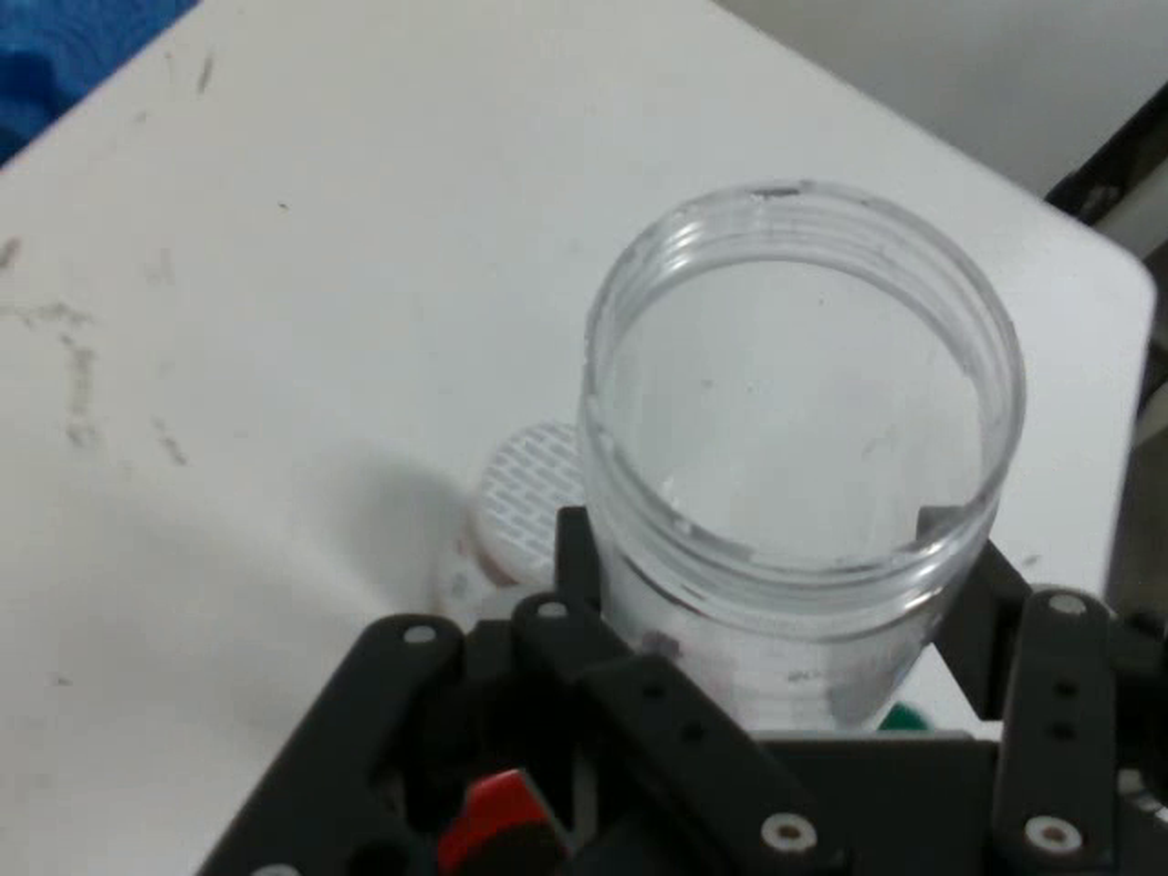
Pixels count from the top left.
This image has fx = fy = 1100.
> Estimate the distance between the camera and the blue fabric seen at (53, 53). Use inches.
24.6 in
